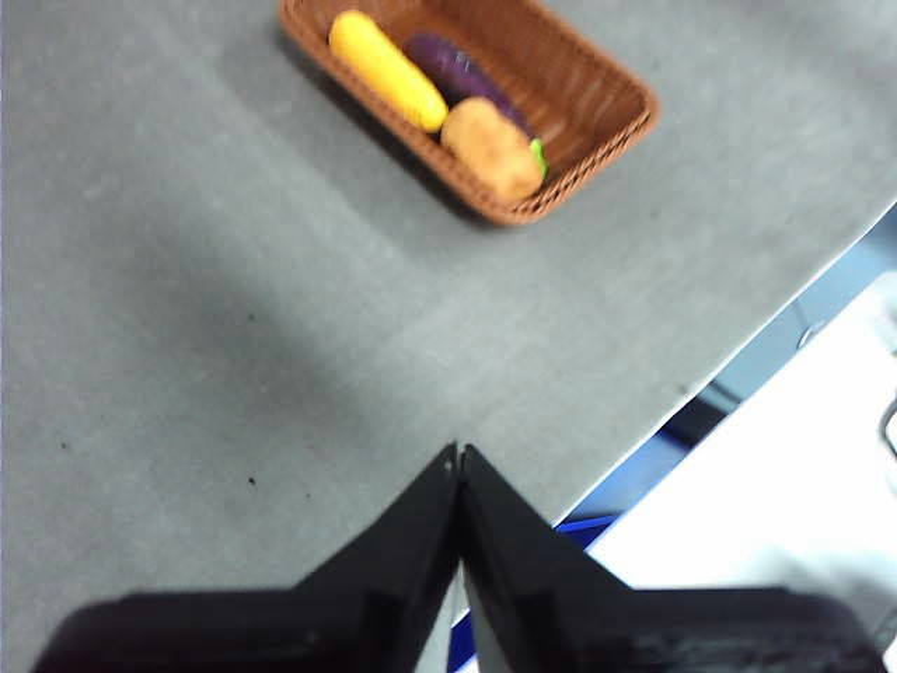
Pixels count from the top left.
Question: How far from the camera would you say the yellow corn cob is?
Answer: Roughly 51.7cm

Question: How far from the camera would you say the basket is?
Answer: Roughly 55.0cm

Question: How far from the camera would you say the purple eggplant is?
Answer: Roughly 52.2cm

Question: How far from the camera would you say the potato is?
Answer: Roughly 48.8cm

